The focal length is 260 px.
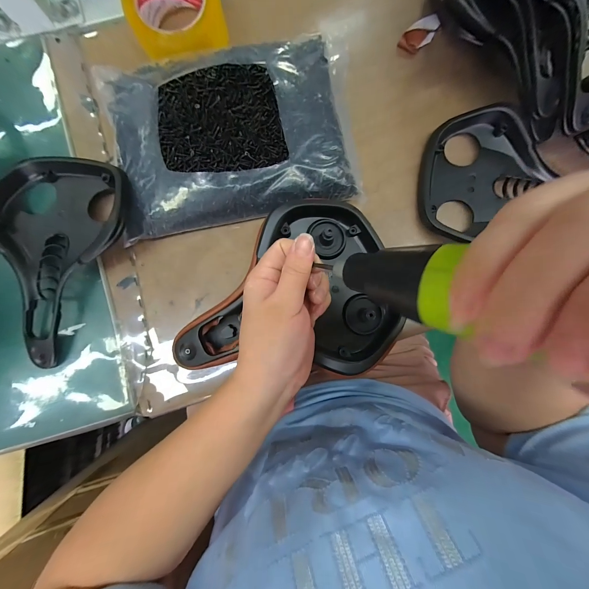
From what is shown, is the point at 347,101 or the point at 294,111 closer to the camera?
the point at 294,111

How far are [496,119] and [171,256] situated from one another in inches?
16.92

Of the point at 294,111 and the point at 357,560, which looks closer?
the point at 357,560

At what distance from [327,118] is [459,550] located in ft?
1.23

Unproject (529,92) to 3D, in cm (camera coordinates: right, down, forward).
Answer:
(26.4, -22.7, 29.2)

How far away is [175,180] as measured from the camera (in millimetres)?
289

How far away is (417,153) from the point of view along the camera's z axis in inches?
13.23

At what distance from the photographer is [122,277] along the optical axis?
1.059ft

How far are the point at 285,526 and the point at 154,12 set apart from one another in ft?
1.75

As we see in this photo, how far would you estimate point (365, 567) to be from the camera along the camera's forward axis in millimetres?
134

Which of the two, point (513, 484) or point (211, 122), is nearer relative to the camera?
point (513, 484)

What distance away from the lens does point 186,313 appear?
0.33m

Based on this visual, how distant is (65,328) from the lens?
1.002 feet

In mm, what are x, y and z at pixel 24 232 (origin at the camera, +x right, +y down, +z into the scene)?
(-320, -73, 309)

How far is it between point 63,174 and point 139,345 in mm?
235

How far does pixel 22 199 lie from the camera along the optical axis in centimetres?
31.1

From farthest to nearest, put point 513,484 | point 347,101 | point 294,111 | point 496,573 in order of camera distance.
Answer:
point 347,101 > point 294,111 > point 513,484 > point 496,573

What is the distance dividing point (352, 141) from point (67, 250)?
1.198 ft

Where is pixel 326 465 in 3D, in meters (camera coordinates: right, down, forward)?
(0.024, 0.126, 0.192)

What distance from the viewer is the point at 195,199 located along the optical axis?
29.2 cm

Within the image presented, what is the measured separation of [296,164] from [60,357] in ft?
1.16

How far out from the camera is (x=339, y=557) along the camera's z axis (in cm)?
13.7

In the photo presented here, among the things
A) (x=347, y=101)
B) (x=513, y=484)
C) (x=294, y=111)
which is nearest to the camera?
(x=513, y=484)
